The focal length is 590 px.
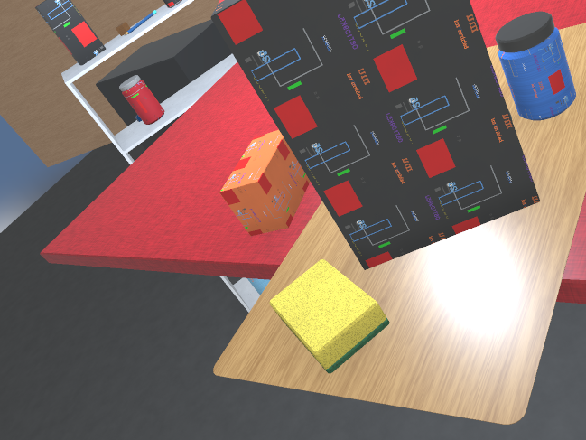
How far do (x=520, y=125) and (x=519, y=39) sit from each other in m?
0.11

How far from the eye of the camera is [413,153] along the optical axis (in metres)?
0.53

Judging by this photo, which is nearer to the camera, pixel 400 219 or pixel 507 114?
pixel 507 114

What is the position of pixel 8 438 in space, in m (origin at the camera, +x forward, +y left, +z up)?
(2.353, 1.123, -0.864)

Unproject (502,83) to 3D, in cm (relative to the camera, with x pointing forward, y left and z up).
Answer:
(76.8, -27.6, 17.9)

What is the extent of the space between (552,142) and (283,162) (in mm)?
331

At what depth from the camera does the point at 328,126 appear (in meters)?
0.52

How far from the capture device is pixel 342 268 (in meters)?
0.64

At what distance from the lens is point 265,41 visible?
0.48 meters

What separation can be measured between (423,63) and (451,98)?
0.131 feet

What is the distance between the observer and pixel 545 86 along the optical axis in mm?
628

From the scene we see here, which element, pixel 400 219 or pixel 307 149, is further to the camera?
pixel 400 219

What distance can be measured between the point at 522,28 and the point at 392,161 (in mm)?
227

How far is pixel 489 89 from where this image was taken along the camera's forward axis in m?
0.50

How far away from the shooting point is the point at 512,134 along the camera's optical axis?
0.52 m

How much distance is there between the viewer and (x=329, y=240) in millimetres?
691

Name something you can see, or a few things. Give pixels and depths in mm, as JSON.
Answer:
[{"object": "sponge", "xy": [329, 314], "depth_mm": 541}, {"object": "jar", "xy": [535, 66], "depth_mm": 616}, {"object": "box", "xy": [382, 99], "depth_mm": 507}]
